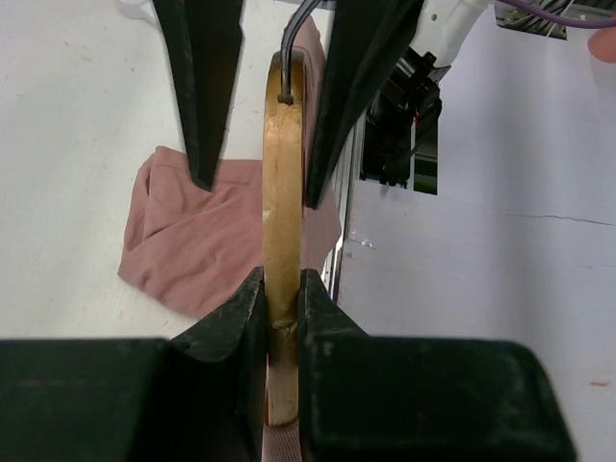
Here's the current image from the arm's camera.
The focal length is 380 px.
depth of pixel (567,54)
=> approx. 65.8 cm
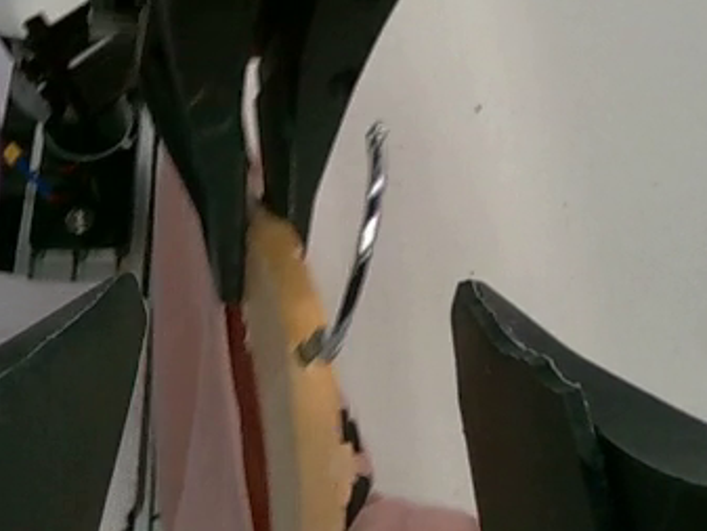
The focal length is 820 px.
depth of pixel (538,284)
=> approx. 60.5 cm
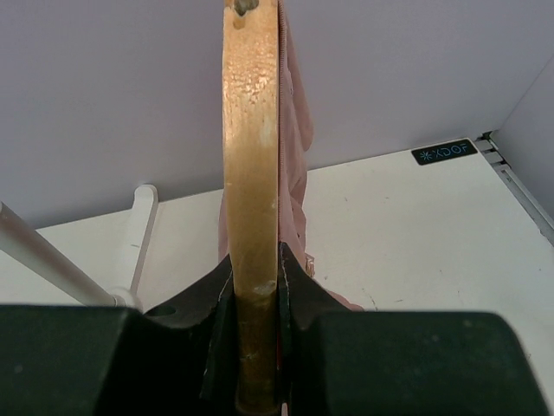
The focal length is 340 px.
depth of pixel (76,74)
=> approx. 34.7 cm
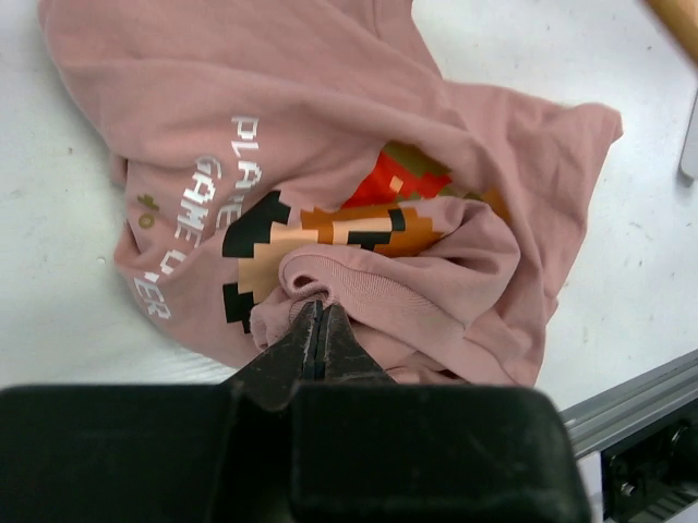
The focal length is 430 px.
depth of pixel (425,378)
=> approx. 24.5 cm
